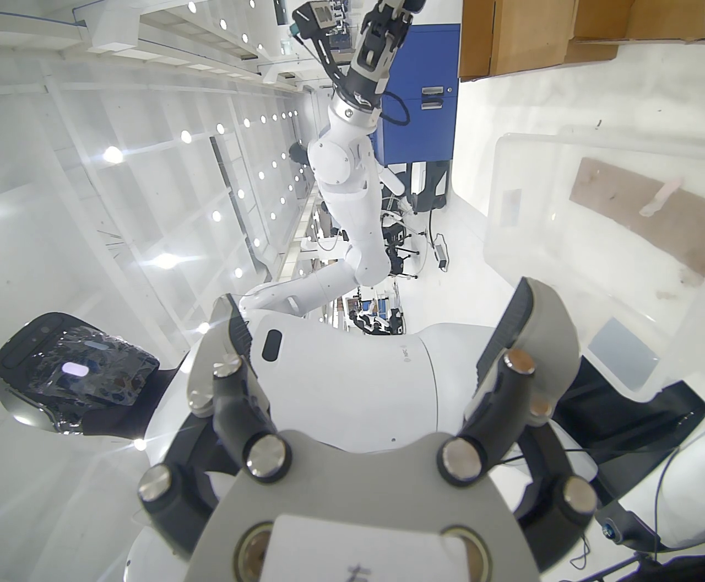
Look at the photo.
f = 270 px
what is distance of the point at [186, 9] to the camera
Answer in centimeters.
390 centimeters
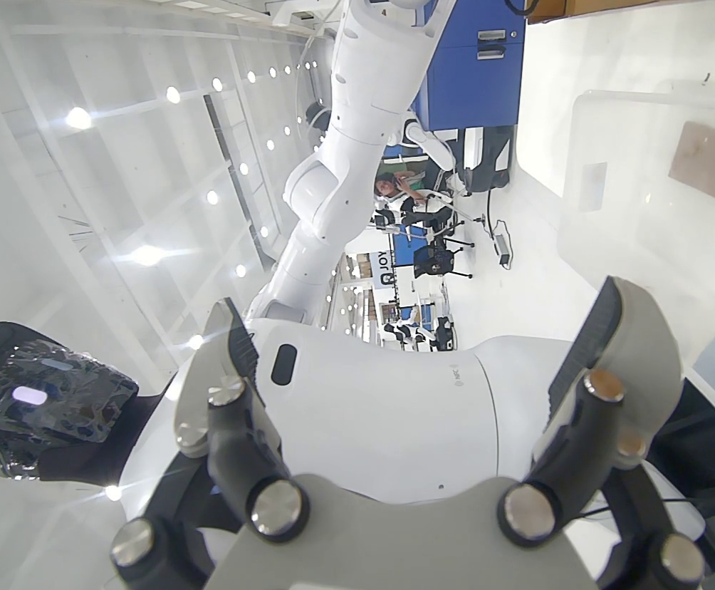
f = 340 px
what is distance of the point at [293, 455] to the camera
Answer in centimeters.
37 centimeters
